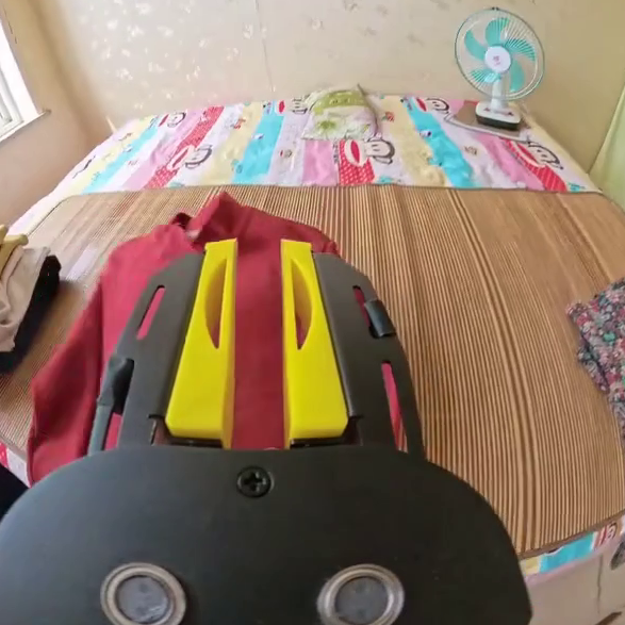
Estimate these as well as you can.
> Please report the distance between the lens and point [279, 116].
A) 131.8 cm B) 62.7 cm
A
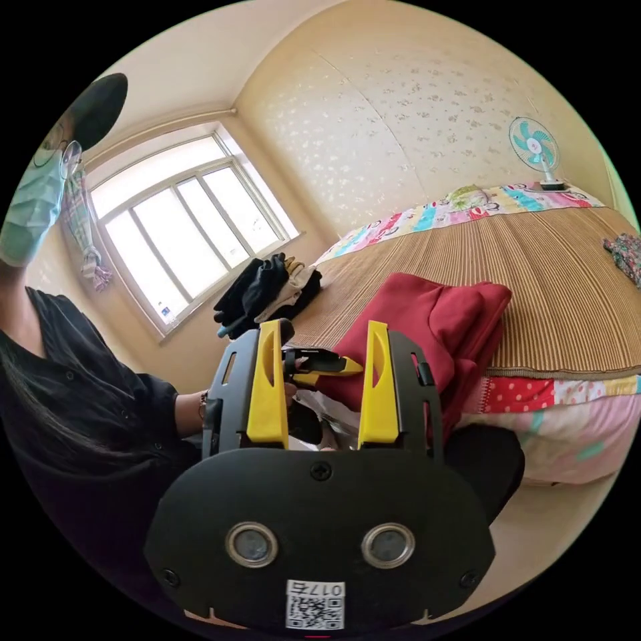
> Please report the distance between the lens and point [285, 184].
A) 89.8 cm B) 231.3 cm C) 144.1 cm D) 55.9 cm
B
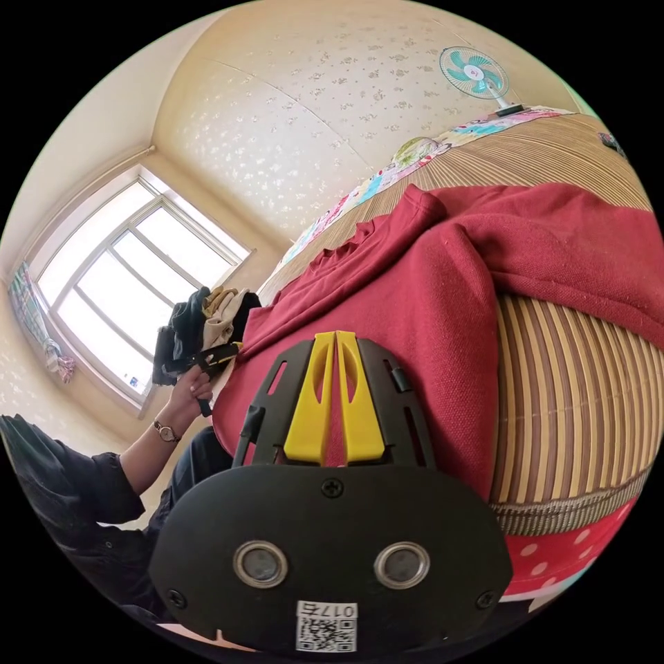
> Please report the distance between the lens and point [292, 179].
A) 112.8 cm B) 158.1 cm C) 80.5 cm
B
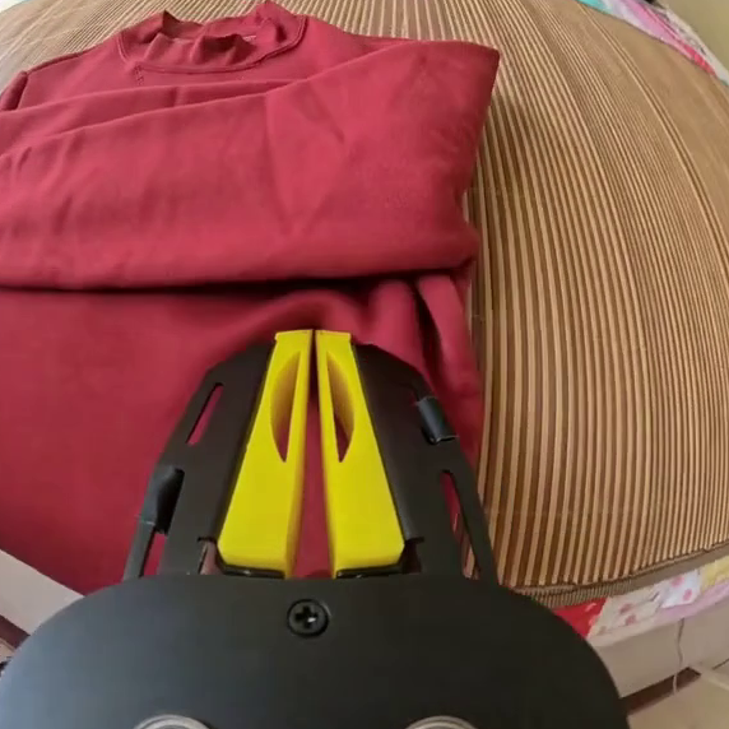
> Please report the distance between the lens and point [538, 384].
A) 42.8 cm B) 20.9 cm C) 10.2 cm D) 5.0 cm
B
